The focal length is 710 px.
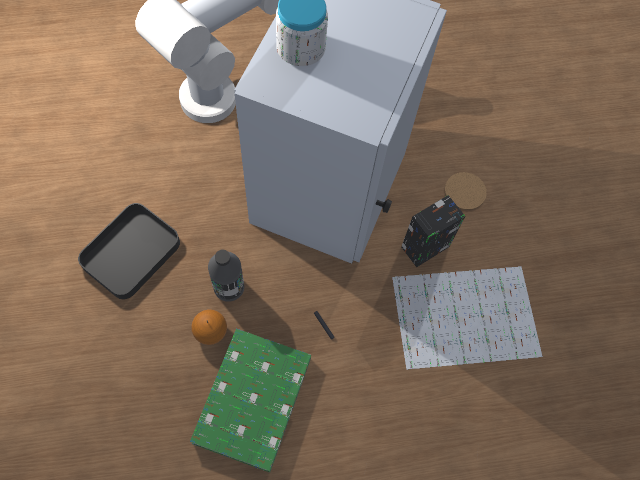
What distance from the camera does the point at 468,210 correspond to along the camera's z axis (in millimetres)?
1659

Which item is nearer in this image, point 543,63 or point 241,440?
point 241,440

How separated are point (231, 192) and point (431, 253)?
0.48 metres

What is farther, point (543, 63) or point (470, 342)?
point (543, 63)

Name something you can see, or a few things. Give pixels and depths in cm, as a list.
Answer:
- coaster [466, 190]: 167.6 cm

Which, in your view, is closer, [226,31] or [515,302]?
[515,302]

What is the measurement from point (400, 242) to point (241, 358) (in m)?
0.45

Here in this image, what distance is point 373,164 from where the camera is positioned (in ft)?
3.90

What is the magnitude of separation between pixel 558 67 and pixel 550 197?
0.39 m

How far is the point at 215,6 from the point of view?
1497mm

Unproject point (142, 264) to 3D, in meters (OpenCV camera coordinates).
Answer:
(-0.392, 0.054, 1.566)

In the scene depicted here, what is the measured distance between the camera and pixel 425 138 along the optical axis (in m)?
1.74

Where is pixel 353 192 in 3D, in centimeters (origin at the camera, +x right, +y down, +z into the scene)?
(6.2, -8.7, 130.1)

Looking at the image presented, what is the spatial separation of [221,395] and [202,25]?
748mm

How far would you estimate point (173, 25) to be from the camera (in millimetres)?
1407

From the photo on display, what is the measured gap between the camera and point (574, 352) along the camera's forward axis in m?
1.53

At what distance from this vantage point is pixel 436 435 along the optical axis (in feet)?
4.74

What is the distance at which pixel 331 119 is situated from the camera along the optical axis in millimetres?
1154
